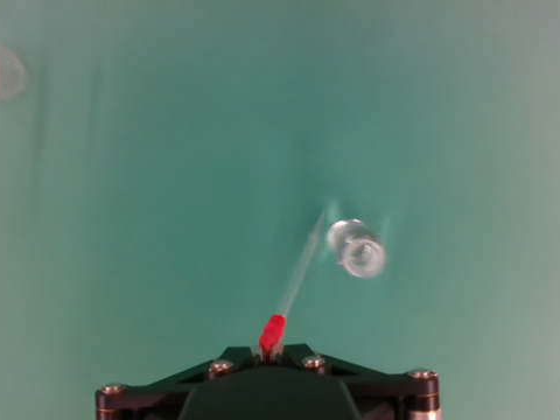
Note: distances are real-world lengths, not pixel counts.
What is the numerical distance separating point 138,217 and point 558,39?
0.461 metres

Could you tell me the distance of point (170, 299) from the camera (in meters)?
0.567

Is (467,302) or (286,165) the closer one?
(286,165)

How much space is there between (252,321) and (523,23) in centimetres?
41.1

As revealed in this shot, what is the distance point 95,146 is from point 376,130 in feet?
0.939

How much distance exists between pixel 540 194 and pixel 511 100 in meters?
0.104

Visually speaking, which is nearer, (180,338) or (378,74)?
(378,74)

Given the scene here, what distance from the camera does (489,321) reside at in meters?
0.589

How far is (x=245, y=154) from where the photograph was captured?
541 millimetres

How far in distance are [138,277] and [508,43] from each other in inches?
17.59

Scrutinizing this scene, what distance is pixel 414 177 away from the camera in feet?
1.817

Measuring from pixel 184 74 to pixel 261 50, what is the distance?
0.079 m

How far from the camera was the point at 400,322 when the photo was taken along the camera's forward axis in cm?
58.5

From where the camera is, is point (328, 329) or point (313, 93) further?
point (328, 329)

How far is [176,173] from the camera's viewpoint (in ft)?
1.776

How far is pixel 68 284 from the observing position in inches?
21.95

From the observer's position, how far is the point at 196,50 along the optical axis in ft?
1.703

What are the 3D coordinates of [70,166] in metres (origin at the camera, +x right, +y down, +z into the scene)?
(-0.213, -0.044, 0.534)

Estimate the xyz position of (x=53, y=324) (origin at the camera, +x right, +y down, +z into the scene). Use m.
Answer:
(-0.245, 0.124, 0.565)

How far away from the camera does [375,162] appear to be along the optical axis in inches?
21.61

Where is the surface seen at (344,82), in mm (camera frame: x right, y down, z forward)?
(65, -128, 532)
